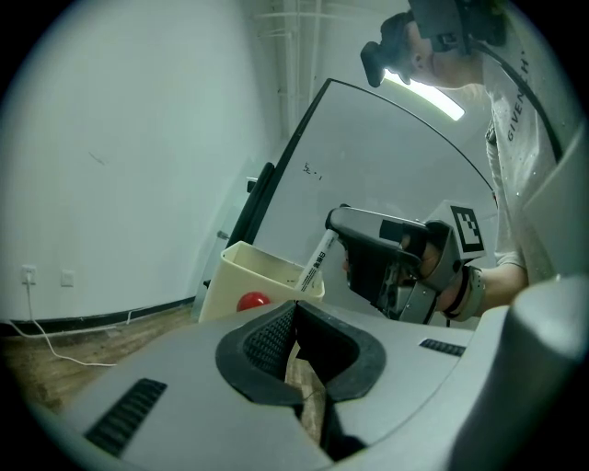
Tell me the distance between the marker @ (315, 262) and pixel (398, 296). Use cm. Around 9.4 centimeters.
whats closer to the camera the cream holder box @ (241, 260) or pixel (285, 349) Pixel (285, 349).
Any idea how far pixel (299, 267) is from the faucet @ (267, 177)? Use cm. I don't see the faucet anywhere in the frame.
